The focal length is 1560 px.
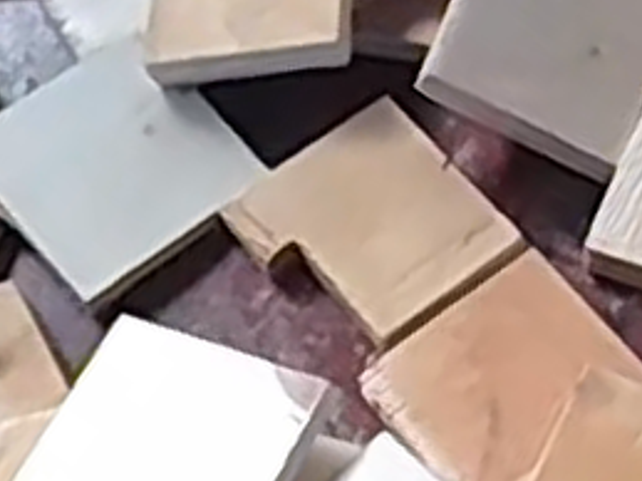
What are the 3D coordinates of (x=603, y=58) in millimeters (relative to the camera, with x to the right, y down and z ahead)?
(114, -73, 620)

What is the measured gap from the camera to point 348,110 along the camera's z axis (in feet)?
2.114

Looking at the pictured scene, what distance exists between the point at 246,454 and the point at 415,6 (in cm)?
22.4

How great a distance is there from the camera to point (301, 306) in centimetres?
61.9

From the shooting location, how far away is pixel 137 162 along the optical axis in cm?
64.3

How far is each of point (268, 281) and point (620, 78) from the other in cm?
16.2

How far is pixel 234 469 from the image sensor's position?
519mm

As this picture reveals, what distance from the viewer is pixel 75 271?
24.61 inches

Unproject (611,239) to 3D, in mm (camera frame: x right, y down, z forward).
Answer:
(110, 0, 588)

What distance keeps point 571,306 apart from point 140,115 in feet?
0.641

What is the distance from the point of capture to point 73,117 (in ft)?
2.126

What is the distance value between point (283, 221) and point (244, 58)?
6.9cm

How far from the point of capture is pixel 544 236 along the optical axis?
0.616m

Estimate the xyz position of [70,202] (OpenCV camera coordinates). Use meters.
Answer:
(-0.098, -0.016, 0.636)

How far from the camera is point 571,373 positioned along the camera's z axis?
55.6 cm

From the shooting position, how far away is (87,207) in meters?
0.636
